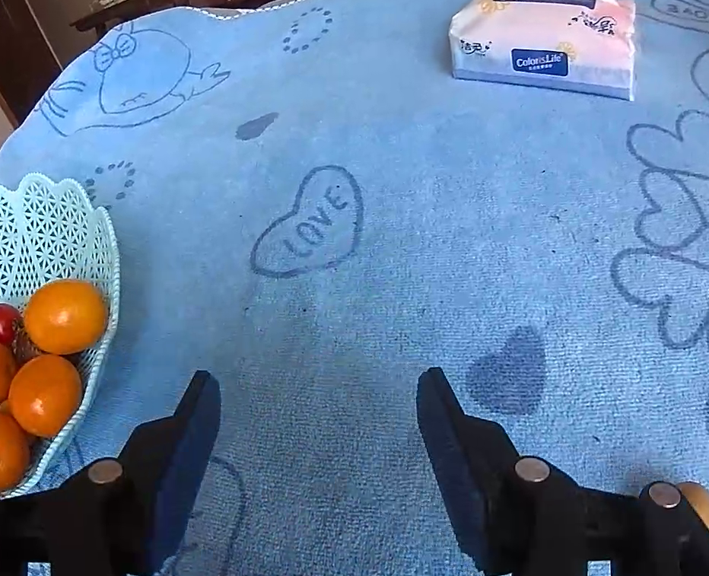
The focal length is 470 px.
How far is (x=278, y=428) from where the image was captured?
174mm

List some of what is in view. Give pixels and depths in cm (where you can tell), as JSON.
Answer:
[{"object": "pale teal lattice basket", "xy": [49, 230], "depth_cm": 24.0}, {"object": "tissue pack", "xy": [548, 44], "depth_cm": 24.4}, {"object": "small brownish fruit", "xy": [700, 502]}]

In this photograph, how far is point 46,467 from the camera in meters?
0.14

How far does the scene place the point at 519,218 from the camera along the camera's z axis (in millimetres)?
211

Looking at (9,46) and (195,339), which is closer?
(195,339)

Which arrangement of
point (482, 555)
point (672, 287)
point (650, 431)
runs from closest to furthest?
1. point (482, 555)
2. point (650, 431)
3. point (672, 287)

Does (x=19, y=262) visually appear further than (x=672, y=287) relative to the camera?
Yes

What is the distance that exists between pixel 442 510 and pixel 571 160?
0.18 meters

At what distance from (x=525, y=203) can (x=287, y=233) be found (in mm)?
121

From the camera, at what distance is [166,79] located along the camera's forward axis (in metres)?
0.40

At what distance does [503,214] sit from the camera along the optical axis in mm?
214

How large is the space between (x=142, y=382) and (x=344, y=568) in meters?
0.13

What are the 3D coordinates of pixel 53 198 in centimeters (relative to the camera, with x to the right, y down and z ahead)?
(-17.7, -5.1, 23.2)

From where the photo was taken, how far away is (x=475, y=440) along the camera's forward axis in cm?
9.0

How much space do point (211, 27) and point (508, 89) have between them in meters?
0.35

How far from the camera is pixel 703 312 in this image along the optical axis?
0.15m

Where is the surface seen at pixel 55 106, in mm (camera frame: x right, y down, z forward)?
(-272, -164, 340)

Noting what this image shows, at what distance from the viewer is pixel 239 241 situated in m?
0.25
